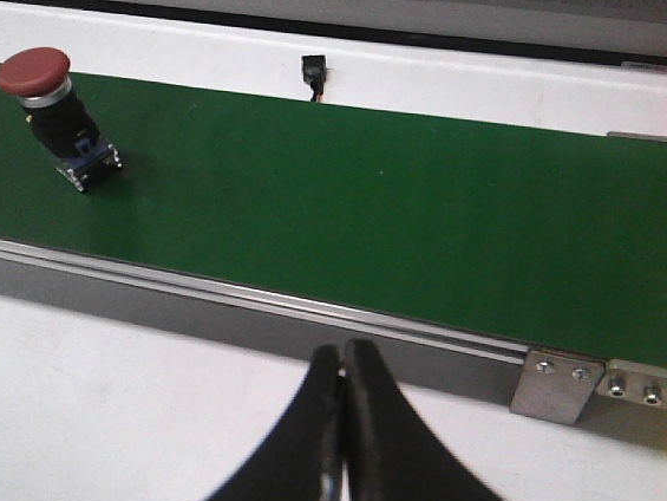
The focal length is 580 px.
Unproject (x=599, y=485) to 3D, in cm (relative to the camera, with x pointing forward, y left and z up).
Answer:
(29.4, -13.2, -11.6)

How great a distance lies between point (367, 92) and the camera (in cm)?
49.5

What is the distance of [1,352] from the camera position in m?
0.373

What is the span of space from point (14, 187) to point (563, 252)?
0.321m

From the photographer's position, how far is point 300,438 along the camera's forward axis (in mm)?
79

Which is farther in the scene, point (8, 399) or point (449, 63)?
point (449, 63)

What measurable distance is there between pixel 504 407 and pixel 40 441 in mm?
259

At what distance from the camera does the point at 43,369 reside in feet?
1.190

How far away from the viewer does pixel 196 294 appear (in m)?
0.316

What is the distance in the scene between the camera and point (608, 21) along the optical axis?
46.1 cm

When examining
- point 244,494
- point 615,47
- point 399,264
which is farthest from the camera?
point 615,47

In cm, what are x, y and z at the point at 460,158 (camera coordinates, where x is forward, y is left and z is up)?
(34.1, -7.5, 5.4)

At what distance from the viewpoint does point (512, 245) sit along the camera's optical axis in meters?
0.301

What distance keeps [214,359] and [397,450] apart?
11.52 inches

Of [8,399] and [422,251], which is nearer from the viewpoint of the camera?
[422,251]

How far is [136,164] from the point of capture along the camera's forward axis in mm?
361

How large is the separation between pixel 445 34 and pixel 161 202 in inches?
12.53

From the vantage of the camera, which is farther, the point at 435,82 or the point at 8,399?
the point at 435,82

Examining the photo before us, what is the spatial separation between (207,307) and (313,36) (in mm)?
337

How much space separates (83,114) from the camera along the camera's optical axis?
0.322 m

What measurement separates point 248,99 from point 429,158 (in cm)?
13.2

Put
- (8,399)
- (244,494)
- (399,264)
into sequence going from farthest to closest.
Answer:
(8,399), (399,264), (244,494)

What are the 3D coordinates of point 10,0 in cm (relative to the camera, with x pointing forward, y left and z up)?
(64.5, 35.8, 27.7)
